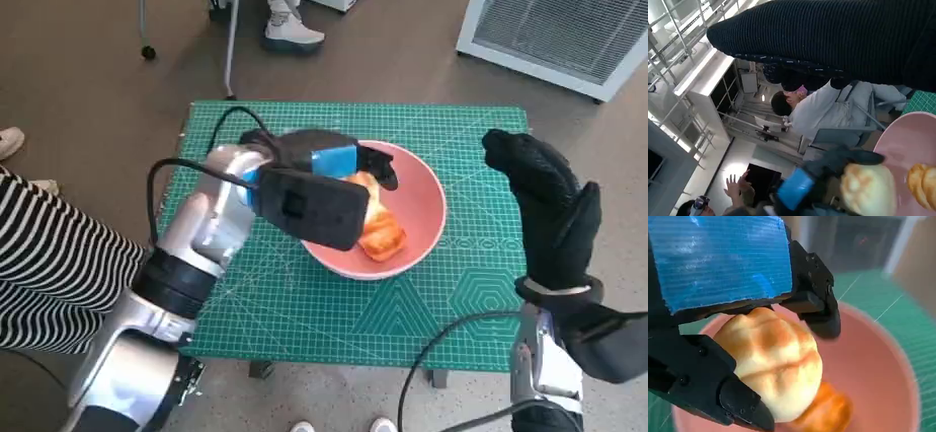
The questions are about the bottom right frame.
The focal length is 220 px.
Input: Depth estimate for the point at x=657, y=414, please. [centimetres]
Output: 24.6 centimetres, roughly.
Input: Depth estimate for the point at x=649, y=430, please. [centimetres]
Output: 23.5 centimetres, roughly.
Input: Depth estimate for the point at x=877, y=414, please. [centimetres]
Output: 20.5 centimetres, roughly.
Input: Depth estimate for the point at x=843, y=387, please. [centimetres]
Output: 24.6 centimetres, roughly.
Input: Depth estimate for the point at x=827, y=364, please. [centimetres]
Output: 26.3 centimetres, roughly.
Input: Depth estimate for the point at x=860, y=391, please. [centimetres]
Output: 23.4 centimetres, roughly.
